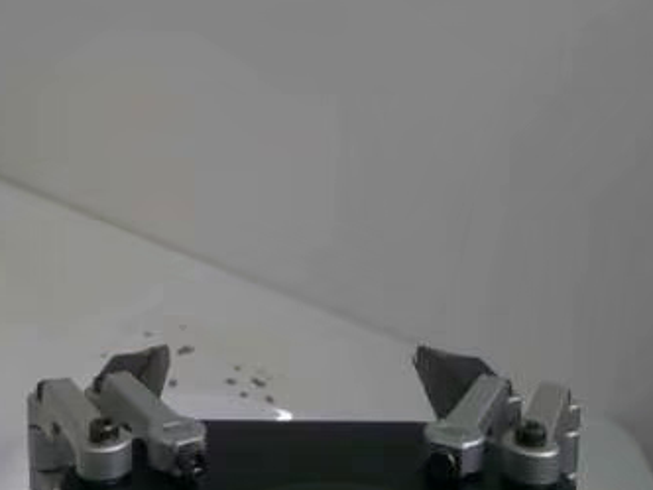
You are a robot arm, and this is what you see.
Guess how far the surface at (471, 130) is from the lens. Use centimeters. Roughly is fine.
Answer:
52cm
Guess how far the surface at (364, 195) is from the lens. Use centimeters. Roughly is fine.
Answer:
55cm
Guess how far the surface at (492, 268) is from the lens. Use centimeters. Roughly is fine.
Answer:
55cm
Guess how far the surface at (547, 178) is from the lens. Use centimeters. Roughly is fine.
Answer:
52cm
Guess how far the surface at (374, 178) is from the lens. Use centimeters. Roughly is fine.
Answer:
54cm
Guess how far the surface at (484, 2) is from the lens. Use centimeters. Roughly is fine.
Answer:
49cm
